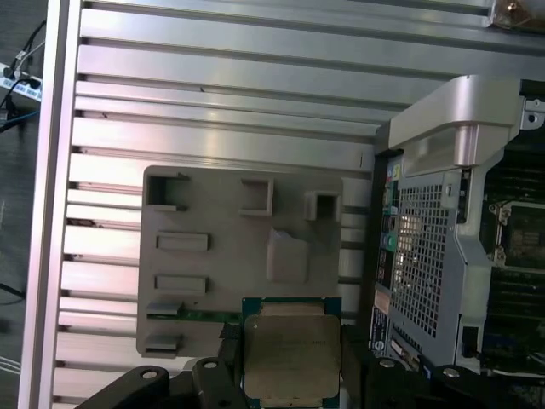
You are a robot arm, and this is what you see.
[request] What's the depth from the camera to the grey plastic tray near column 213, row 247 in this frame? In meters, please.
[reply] It's 0.367 m away.
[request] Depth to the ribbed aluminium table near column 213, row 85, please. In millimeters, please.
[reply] Close to 373 mm.
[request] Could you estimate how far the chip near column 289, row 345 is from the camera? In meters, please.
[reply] The depth is 0.149 m.
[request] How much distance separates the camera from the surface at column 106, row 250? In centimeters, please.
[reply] Around 37.0 cm.
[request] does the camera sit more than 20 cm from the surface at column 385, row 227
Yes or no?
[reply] yes
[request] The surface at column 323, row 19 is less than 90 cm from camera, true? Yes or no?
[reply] yes
